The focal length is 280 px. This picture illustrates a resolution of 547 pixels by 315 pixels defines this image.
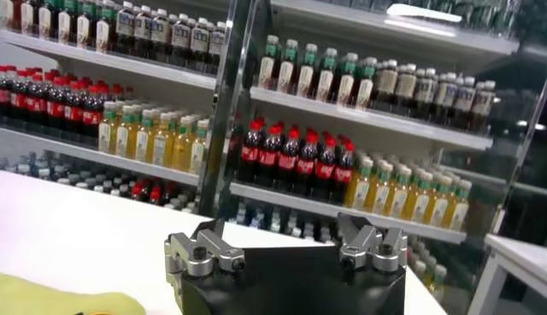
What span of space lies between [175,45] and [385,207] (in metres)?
0.97

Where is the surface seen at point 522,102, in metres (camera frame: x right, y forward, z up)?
(0.801, 0.915, 0.191)

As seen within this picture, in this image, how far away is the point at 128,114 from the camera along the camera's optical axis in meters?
1.06

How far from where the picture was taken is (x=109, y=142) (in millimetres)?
1061

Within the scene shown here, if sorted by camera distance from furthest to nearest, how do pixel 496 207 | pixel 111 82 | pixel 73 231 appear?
1. pixel 111 82
2. pixel 496 207
3. pixel 73 231

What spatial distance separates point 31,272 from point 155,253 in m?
0.13

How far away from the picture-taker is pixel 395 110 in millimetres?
1031

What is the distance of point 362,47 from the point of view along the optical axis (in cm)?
123.8

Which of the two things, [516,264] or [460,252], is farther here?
[460,252]

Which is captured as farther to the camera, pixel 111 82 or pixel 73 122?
pixel 111 82

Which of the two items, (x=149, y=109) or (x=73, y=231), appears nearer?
(x=73, y=231)

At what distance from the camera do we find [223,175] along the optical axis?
964 mm

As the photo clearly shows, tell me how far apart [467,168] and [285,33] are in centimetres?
93.0

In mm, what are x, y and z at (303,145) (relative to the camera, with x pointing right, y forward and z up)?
(102, 1069, 60)

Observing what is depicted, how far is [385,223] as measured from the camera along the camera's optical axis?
1012mm

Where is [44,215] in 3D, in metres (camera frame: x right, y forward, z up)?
(-0.353, 0.428, -0.083)

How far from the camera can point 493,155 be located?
3.229 ft

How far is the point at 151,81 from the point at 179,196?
566mm

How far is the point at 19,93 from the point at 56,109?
15.1cm

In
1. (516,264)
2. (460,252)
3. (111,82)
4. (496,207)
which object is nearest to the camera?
(516,264)

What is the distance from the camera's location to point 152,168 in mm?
1034

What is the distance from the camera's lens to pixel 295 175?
41.62 inches

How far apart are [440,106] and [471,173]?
303 millimetres
